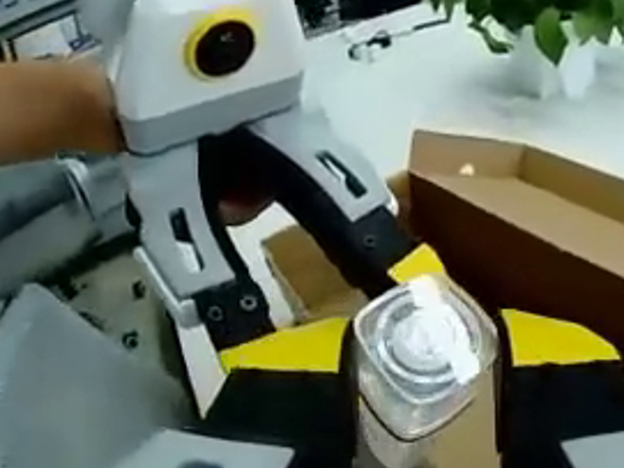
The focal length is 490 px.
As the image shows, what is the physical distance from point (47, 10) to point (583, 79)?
3.444 meters

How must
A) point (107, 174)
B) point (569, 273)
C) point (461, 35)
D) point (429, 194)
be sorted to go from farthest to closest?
point (107, 174), point (461, 35), point (429, 194), point (569, 273)

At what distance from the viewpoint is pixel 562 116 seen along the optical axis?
608 mm

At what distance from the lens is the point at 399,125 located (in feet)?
2.505

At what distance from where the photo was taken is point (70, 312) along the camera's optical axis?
35.0 centimetres

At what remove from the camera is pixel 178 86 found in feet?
0.516

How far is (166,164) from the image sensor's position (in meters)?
0.176

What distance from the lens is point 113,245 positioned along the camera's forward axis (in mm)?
2388

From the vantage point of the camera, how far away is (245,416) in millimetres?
79

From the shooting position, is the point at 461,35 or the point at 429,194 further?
the point at 461,35

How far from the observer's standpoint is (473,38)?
1101 mm

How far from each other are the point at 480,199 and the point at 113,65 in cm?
31.6

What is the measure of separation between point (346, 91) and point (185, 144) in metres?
0.884

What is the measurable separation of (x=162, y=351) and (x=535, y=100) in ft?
4.703

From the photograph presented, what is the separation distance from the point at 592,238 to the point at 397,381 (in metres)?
0.293

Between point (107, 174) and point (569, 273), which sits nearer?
point (569, 273)

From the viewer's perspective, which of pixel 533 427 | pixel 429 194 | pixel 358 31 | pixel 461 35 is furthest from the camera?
pixel 358 31

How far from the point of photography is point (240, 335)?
0.153 metres

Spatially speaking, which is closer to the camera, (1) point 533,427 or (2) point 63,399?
(1) point 533,427

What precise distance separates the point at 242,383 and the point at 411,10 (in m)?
1.830

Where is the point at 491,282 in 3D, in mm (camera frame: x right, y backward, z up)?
(139, -368, -42)

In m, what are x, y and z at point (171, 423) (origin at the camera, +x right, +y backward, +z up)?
(-0.119, -0.366, -0.158)

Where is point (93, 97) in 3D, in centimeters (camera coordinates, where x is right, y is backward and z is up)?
(-12.4, -24.3, 6.5)
